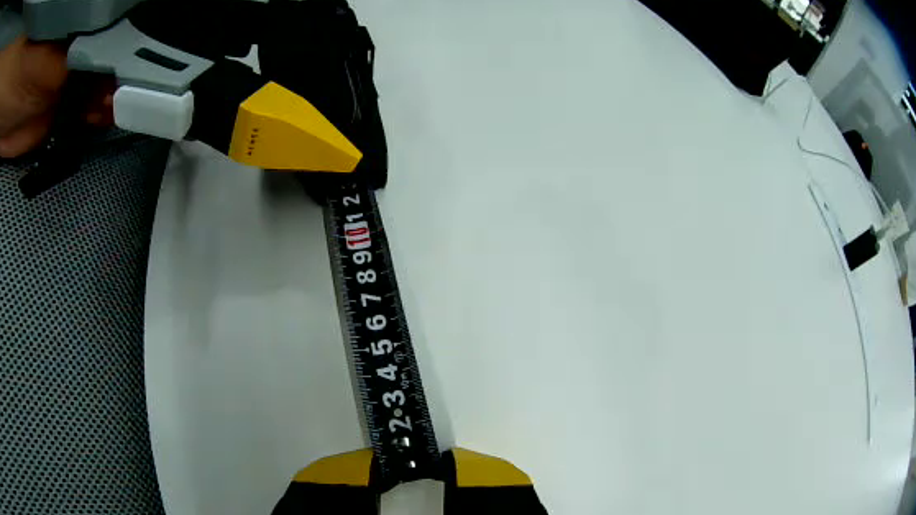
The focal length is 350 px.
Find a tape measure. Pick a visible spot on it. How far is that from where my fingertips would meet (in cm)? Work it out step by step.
Where the fingertips would meet: pixel (423, 435), depth: about 12.5 cm
Tape measure: pixel (384, 373), depth: about 11.6 cm
Forward = object depth - fingertip depth = 11.6 - 12.5 = -0.9 cm
Right of the fingertips: about -1.4 cm
Down from the fingertips: about -2.9 cm
Total distance = sqrt(forward^2 + right^2 + down^2) = sqrt((-0.9)^2 + (-1.4)^2 + (-2.9)^2) = 3.3 cm
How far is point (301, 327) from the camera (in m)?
0.149
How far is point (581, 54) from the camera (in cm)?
21.4
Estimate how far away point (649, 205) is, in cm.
16.2
